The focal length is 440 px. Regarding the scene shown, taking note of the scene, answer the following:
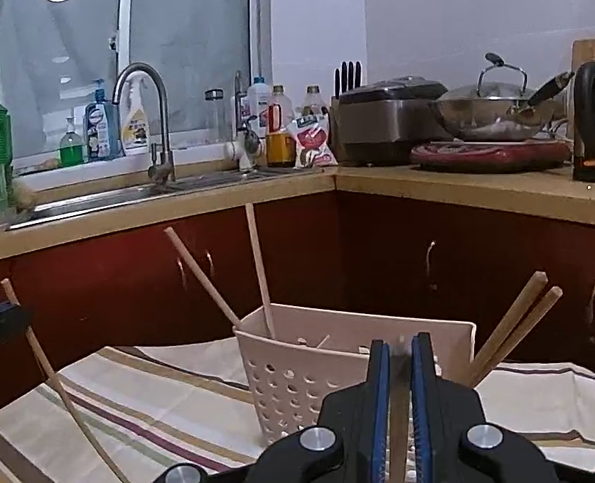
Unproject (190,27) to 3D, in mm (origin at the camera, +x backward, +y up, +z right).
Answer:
(-1568, 838, -465)

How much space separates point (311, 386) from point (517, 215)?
0.49 meters

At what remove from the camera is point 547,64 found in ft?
3.40

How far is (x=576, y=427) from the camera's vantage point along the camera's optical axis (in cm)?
35.1

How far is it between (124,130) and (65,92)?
1.068 feet

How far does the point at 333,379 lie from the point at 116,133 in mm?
1304

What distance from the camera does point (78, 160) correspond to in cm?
128.7

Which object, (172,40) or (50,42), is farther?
(172,40)

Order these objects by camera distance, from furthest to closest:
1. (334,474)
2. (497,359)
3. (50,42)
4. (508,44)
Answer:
(50,42) → (508,44) → (497,359) → (334,474)

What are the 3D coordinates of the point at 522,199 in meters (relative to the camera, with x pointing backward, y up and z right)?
(-0.616, 0.068, 0.347)

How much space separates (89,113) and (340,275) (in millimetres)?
950

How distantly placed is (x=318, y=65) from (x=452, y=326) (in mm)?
1531

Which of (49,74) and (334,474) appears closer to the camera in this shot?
(334,474)

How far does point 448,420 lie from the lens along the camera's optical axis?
0.08m

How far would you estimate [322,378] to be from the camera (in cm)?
30.8

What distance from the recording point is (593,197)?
52.0 centimetres

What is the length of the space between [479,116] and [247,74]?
3.554 ft

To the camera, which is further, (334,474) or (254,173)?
(254,173)

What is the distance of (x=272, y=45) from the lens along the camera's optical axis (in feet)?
5.04

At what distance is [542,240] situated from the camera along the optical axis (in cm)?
60.1

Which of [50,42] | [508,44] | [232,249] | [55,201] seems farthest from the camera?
[50,42]

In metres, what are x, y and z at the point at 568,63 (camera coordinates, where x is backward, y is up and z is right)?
(-0.973, 0.512, 0.728)

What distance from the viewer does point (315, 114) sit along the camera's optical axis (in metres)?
1.38
